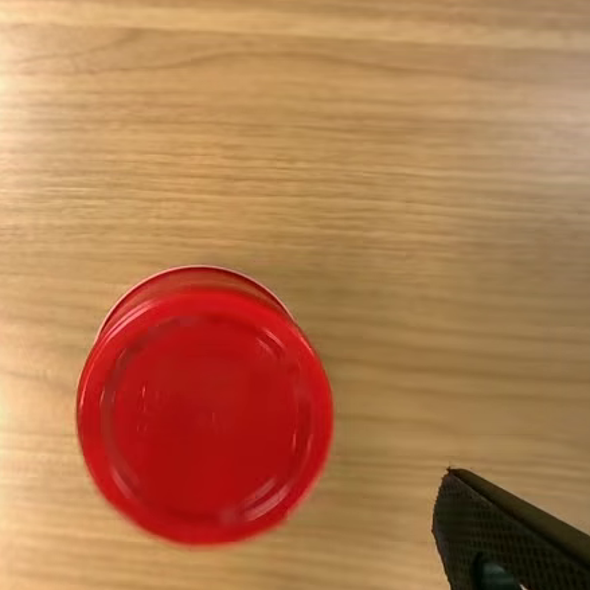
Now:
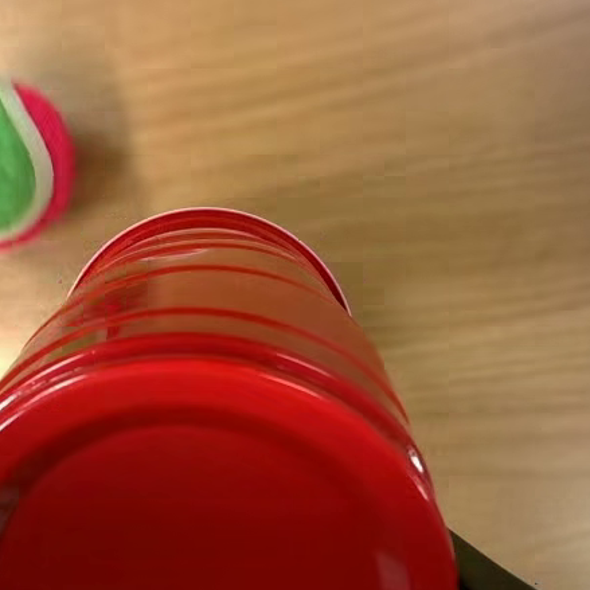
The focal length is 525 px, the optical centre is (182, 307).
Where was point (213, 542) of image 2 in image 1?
moved
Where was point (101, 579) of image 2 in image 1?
moved
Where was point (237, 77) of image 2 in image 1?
[415, 343]
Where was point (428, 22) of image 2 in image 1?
[587, 349]
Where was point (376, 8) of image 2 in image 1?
[548, 323]
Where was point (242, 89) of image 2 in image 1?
[417, 355]
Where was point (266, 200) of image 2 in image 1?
[411, 460]
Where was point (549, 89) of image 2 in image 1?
out of view
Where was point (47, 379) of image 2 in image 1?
moved
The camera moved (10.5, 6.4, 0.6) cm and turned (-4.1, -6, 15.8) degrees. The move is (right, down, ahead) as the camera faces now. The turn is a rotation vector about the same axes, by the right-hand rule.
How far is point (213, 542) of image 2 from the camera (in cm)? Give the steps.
Match in image 1: it moved, so can't triangulate
Estimated depth ≈ 6.0 cm
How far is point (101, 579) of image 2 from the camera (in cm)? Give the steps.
Match in image 1: it moved, so can't triangulate
Estimated depth ≈ 6.2 cm
